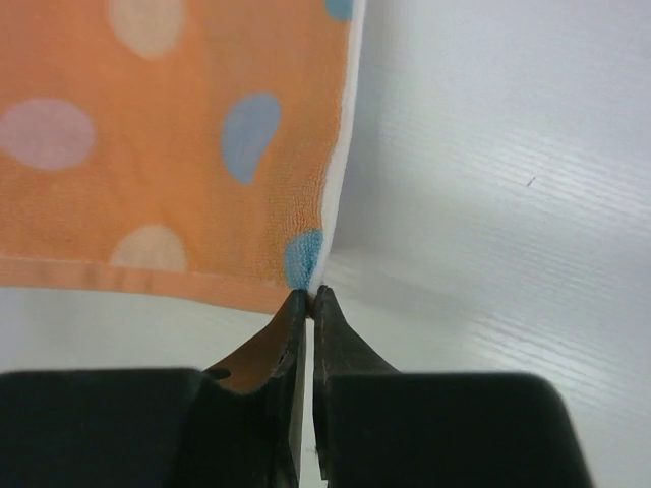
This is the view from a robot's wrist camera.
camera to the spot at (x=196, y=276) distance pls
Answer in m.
0.205 m

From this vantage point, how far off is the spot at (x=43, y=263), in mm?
225 mm

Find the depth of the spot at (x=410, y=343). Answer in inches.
7.9 in

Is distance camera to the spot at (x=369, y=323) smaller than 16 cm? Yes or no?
No

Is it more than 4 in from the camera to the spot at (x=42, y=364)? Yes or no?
Yes

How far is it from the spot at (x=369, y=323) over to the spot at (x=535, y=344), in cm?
7.9 cm

